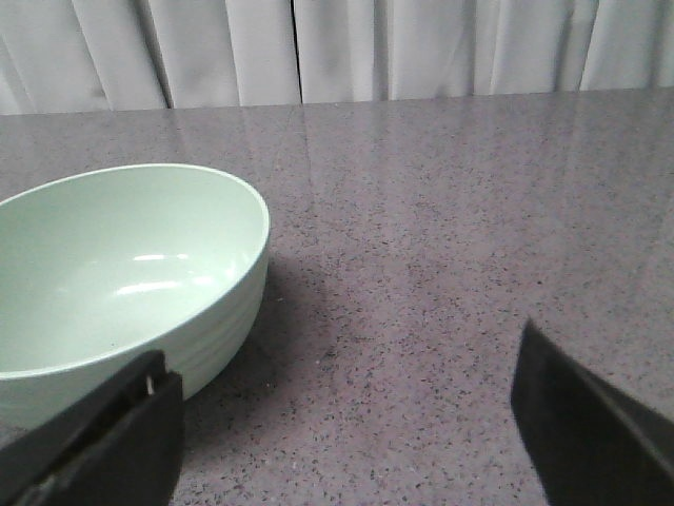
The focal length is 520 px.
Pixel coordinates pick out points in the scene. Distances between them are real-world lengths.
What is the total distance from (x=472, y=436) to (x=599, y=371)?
97 mm

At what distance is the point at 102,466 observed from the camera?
84 mm

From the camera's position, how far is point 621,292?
37.9cm

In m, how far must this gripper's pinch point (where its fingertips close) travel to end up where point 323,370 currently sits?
0.224

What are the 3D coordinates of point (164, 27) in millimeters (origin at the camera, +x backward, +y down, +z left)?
(-698, -284, 226)

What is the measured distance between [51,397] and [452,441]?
0.663 ft

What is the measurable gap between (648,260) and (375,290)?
214mm

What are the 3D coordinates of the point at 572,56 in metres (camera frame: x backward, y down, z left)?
(-0.709, -0.250, -0.323)

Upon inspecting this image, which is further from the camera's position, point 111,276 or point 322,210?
point 322,210

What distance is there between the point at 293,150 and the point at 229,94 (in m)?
0.200

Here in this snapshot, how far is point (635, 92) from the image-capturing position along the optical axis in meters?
0.708

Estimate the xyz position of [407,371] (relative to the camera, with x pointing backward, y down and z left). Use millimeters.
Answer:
(-330, 83, -46)

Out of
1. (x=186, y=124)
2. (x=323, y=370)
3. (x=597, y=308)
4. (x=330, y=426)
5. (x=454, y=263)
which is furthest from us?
(x=186, y=124)

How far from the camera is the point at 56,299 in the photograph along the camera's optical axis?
1.176 feet

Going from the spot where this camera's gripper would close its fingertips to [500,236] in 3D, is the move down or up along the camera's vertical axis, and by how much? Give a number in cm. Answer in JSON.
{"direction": "up", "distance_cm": 3.6}

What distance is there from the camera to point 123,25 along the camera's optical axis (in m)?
0.694

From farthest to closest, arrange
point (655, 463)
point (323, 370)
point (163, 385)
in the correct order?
1. point (323, 370)
2. point (163, 385)
3. point (655, 463)

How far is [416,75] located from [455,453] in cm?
56.3

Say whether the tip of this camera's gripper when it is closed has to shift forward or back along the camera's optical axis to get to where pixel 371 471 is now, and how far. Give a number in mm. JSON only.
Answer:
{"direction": "forward", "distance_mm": 159}

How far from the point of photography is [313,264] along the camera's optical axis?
43.0 cm

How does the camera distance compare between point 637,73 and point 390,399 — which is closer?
point 390,399

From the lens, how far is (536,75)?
71.8 cm

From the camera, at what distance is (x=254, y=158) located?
1.998 ft

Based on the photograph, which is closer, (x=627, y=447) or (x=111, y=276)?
(x=627, y=447)

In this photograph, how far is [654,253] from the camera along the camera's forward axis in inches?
16.30

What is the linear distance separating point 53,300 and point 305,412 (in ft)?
0.628

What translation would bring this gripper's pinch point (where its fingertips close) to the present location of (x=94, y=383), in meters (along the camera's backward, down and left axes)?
(-0.110, 0.030, 0.107)
